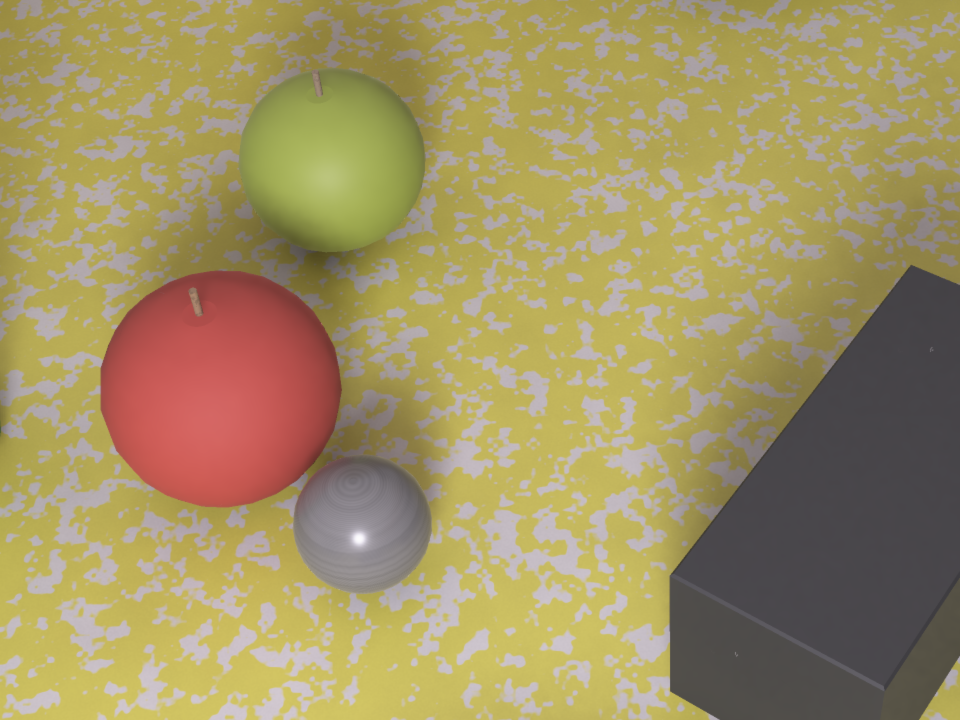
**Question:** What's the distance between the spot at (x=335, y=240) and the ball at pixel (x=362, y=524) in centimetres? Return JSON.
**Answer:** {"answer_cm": 13.9}

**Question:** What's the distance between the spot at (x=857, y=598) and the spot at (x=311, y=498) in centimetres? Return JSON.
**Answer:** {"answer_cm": 16.6}

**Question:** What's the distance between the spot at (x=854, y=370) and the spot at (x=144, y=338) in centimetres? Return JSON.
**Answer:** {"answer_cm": 21.4}

